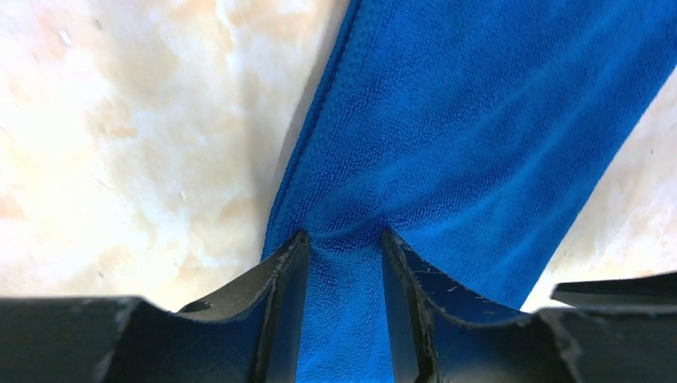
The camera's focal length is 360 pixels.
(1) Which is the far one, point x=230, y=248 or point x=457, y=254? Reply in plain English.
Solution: Of point x=230, y=248 and point x=457, y=254, the one with the larger depth is point x=457, y=254.
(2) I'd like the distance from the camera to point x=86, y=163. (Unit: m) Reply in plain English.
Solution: From the viewpoint of this photo, point x=86, y=163 is 0.117 metres away.
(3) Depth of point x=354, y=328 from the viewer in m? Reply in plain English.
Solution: The camera's distance to point x=354, y=328 comes out to 0.172 metres.
